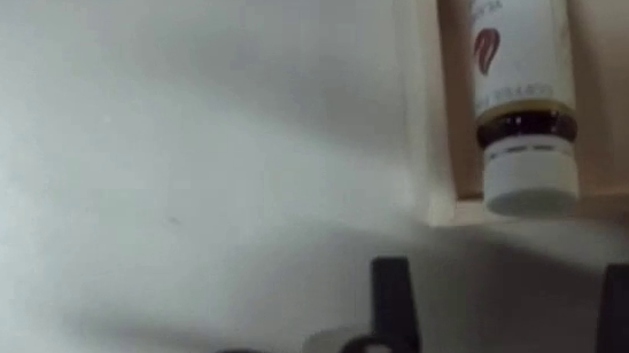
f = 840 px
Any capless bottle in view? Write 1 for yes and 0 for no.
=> 0
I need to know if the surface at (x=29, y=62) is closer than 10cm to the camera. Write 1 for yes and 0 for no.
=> 0
